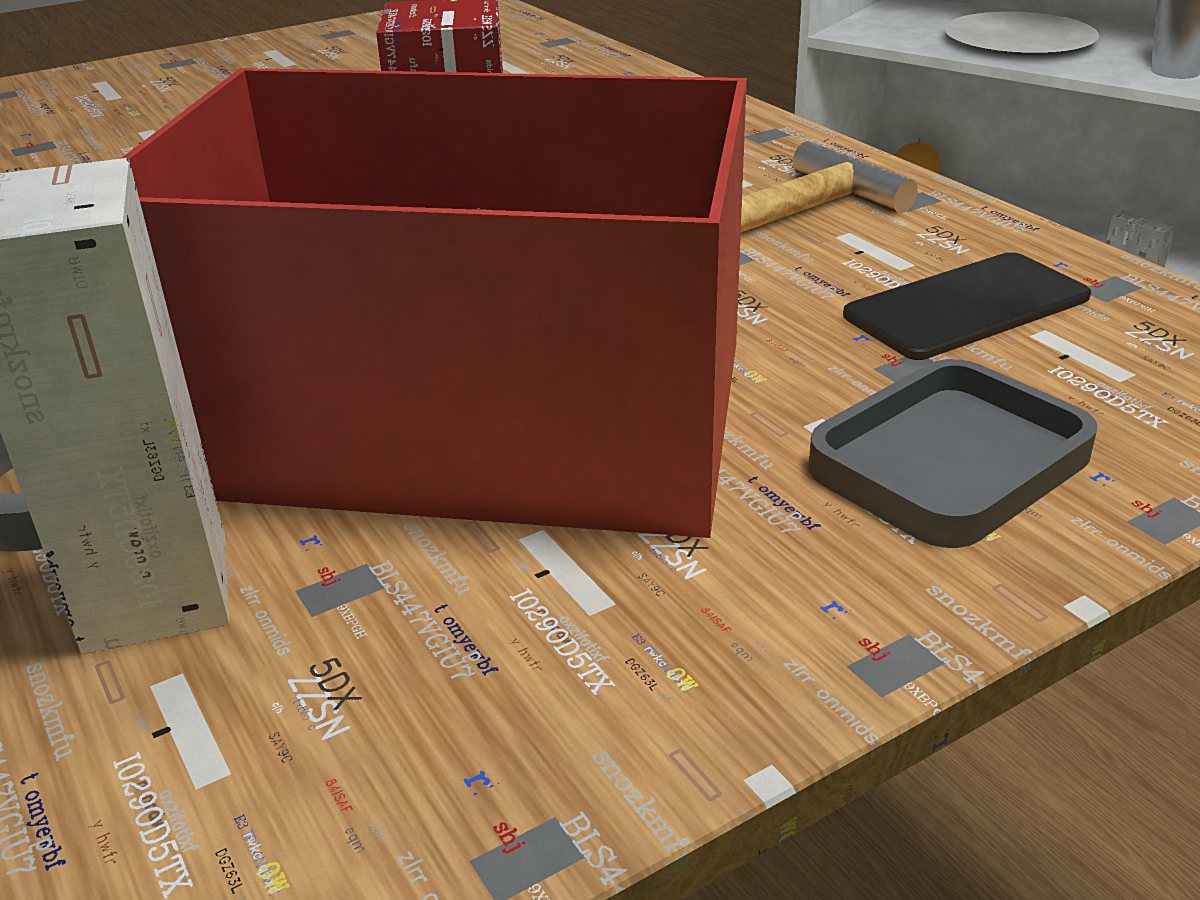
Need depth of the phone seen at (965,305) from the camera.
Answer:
0.792 m
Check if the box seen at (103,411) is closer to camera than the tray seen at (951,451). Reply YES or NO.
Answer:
YES
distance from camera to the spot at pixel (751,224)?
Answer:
0.906 m
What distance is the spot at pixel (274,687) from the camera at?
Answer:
0.533 m
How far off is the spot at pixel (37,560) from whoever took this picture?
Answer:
0.612 m
